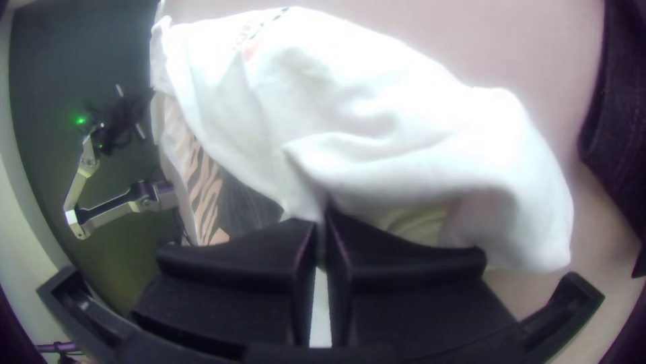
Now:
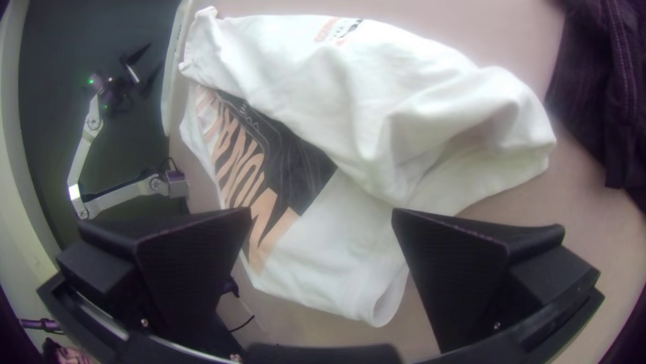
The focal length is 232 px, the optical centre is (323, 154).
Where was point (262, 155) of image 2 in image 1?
[220, 183]
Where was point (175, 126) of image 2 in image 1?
[159, 136]
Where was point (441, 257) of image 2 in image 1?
on the gripper
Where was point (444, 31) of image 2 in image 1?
[407, 15]
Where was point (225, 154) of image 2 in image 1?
[195, 174]
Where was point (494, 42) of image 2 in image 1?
[495, 29]
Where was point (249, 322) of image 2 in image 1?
hidden
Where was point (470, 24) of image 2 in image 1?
out of view
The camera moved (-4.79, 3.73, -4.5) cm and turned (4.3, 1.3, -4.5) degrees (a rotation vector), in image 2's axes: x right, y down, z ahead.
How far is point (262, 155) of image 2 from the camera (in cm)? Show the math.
Same point in image 1: (220, 183)
Lens distortion: too large to triangulate
Depth by eye: about 28.4 cm
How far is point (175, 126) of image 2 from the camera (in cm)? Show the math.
Same point in image 1: (159, 136)
Lens distortion: too large to triangulate
Depth by eye: about 64.9 cm
